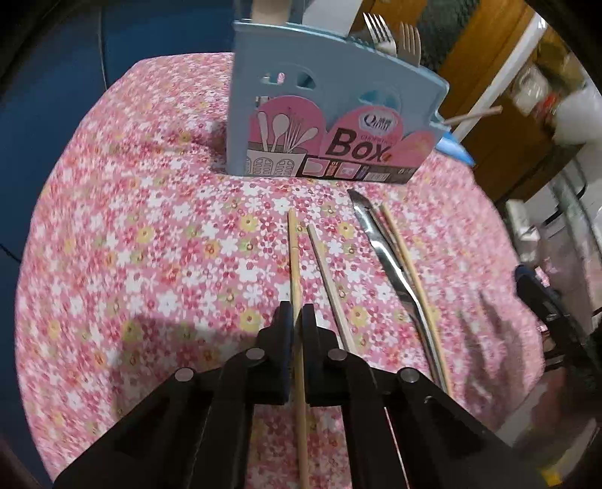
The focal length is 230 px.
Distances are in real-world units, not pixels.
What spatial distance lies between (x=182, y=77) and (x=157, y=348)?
328mm

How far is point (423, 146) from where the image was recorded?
16.9 centimetres

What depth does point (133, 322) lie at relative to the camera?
0.326 feet

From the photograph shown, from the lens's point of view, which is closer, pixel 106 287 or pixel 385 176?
pixel 106 287

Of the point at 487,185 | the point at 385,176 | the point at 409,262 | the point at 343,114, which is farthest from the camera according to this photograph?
the point at 487,185

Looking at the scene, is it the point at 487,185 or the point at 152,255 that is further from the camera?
the point at 487,185

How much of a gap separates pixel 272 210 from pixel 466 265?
19.1cm

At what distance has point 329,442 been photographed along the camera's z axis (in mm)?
97

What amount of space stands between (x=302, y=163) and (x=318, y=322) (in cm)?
11.4

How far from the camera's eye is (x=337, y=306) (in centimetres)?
13.3

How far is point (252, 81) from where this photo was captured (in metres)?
0.10

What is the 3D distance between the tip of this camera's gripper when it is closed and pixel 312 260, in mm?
34

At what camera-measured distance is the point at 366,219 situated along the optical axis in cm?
17.0

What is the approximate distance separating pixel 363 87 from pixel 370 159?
67 mm

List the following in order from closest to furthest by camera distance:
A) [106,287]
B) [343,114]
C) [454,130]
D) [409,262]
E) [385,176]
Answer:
[106,287], [343,114], [409,262], [385,176], [454,130]

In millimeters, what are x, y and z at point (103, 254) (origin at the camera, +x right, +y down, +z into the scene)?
(-127, 2, 109)

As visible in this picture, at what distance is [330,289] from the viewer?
0.450ft

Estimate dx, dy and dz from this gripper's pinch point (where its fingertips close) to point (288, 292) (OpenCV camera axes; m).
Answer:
(-0.007, -0.011, 0.002)

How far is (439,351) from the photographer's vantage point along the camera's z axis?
135 mm

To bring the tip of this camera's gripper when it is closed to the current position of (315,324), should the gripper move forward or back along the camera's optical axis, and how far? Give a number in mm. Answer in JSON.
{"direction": "back", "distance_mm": 29}

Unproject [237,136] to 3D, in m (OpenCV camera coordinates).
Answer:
(-0.042, -0.078, 0.140)

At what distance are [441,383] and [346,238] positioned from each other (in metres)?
0.13

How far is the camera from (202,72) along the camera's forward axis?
23.4 centimetres

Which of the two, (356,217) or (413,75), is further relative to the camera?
(356,217)

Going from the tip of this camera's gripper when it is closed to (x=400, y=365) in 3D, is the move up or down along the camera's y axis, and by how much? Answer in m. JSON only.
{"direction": "down", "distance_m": 0.040}

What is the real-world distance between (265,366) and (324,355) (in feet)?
0.08

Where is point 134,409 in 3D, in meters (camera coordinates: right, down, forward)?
(-0.051, 0.049, 0.045)
